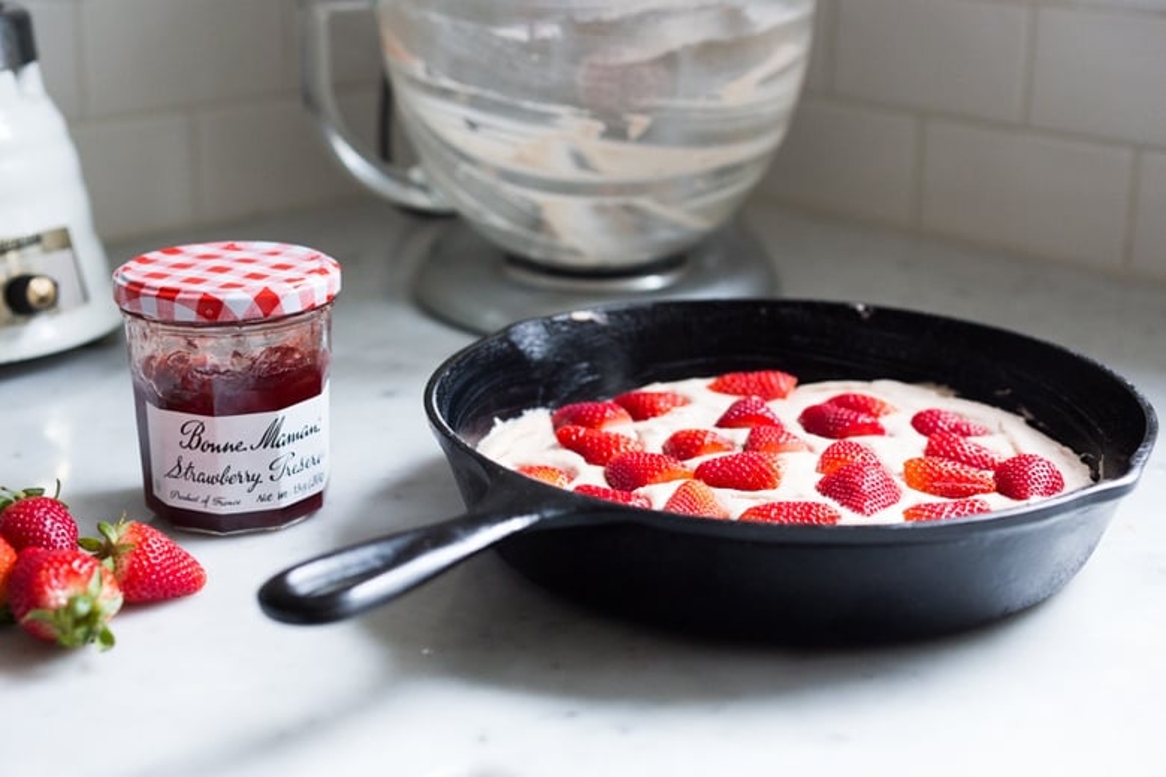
Q: Can you tell how far the red checkered jar lid is from the camera? (Unit: centimeters)
A: Its depth is about 88.5 centimetres.
Q: Can you tell how far the jar of strawberry preserves at (230, 380) is from the camera? (Unit: centimeters)
A: Its depth is about 88.3 centimetres.
Q: Can you tell how far the skillet rim is from the camera? (Unit: centimeters)
A: Its depth is about 78.4 centimetres.
Q: Can you tell how far the fresh strawberry at (147, 562) is from the camera? (Unit: centimeters)
A: Its depth is about 84.8 centimetres.
Q: Can you tell how far the cast iron skillet is from the camera? (Unit: centimeters)
A: Its depth is about 79.1 centimetres.
Q: Can you tell how far the sliced strawberry on batter at (793, 513) is from the camera? (Unit: centimeters)
A: Its depth is about 86.6 centimetres.
